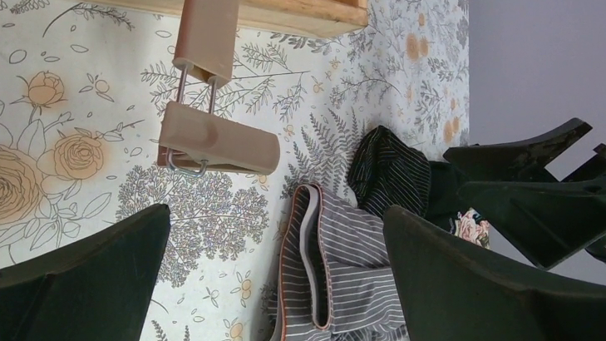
**Question:** Would the hand remain short of the grey striped underwear at (340, 311) following a 2 inches forward move along its axis? Yes or no?
**Answer:** No.

**Question:** How much lateral travel brings the tool tip in line with the grey striped underwear at (340, 311) (inches)?
**Answer:** 2.2 inches right.

